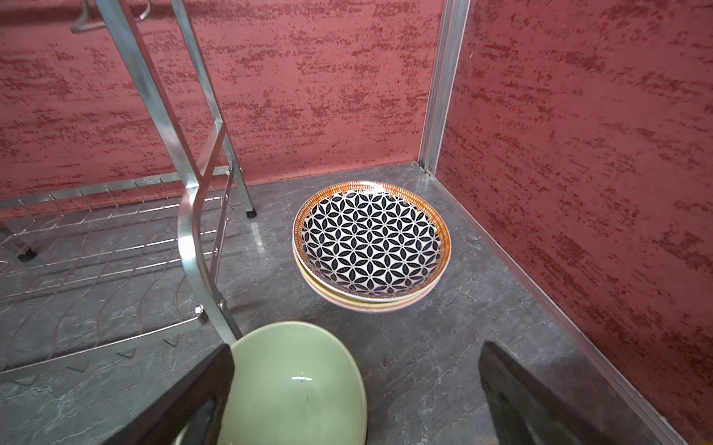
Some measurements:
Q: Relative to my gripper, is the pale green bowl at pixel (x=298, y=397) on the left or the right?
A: left
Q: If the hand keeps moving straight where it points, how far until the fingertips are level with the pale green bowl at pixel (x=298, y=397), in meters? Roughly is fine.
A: about 0.06 m
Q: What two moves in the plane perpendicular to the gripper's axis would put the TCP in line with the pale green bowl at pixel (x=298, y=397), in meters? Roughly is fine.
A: left by 0.04 m and down by 0.13 m
